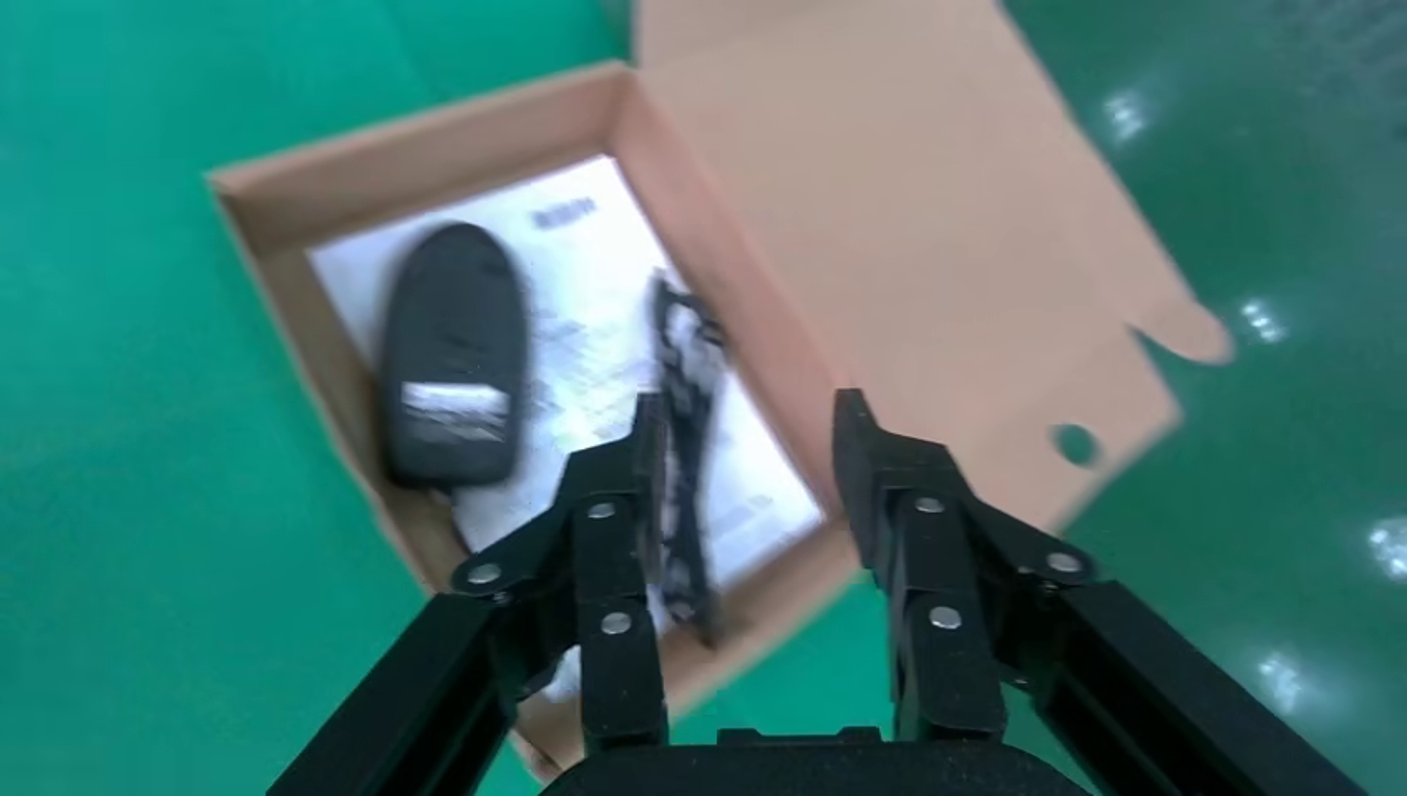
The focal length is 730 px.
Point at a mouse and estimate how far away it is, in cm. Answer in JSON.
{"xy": [452, 349], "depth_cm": 28.4}
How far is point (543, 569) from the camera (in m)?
0.114
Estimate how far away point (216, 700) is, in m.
0.250
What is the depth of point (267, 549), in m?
0.271
